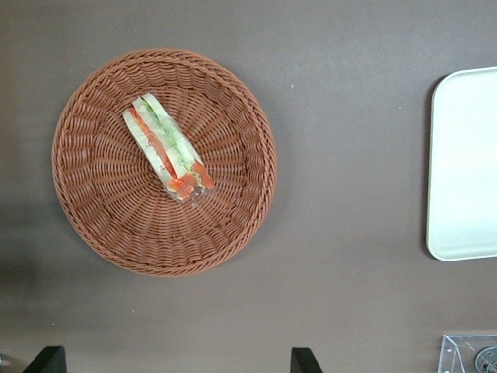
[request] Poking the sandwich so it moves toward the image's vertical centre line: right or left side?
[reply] Left.
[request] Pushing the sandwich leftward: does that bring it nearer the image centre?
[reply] No.
